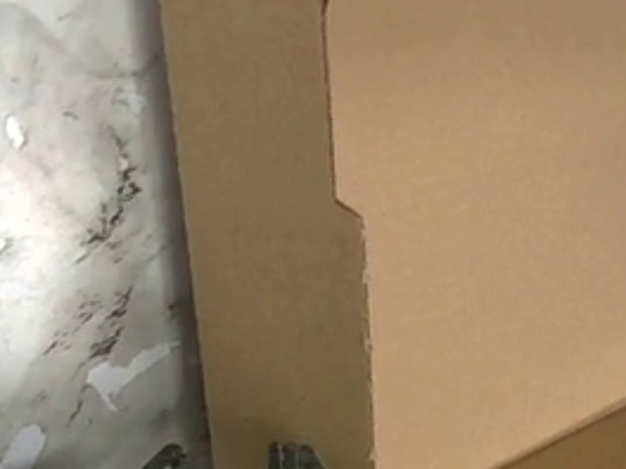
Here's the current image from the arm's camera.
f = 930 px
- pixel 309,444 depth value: 15.4 cm
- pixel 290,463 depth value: 12.9 cm
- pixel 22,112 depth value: 13.8 cm
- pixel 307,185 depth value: 14.3 cm
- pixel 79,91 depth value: 14.5 cm
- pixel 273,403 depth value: 15.5 cm
